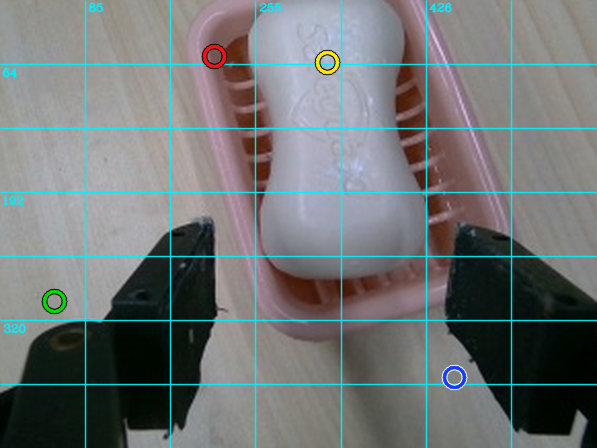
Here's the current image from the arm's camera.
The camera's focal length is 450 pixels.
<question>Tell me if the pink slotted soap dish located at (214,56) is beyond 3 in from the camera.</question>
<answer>yes</answer>
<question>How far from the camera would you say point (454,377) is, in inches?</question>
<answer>6.3</answer>
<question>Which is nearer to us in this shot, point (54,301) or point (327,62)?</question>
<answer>point (327,62)</answer>
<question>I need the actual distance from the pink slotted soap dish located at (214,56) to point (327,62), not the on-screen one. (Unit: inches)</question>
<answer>1.7</answer>
